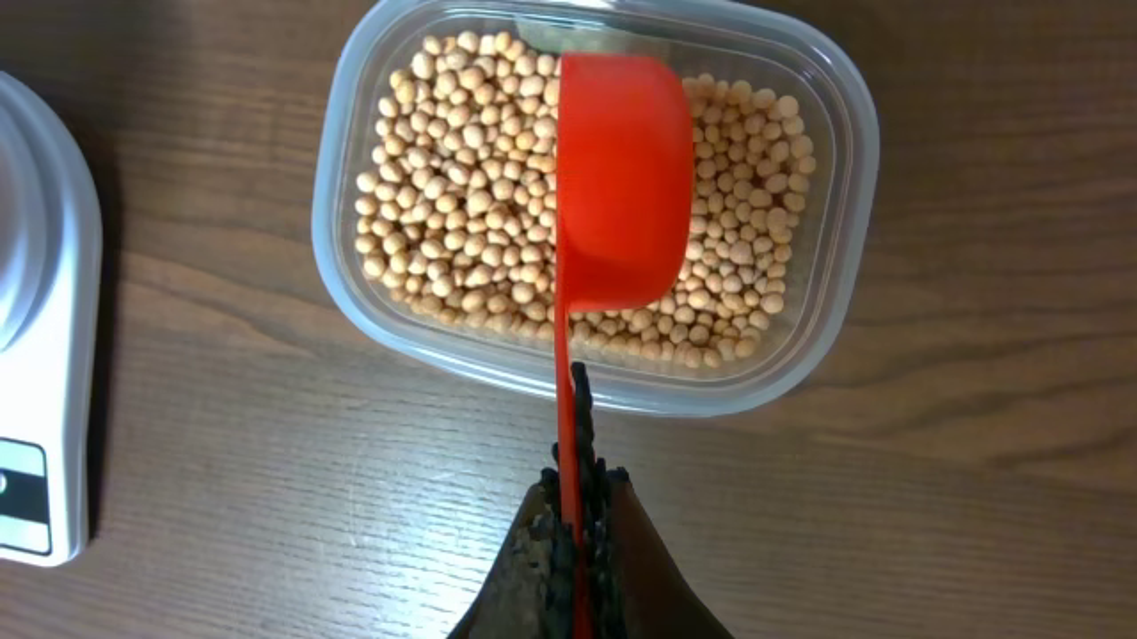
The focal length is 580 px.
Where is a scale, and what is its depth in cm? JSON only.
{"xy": [48, 203], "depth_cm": 23.7}
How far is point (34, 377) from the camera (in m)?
0.248
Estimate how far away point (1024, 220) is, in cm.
22.0
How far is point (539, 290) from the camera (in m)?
0.186
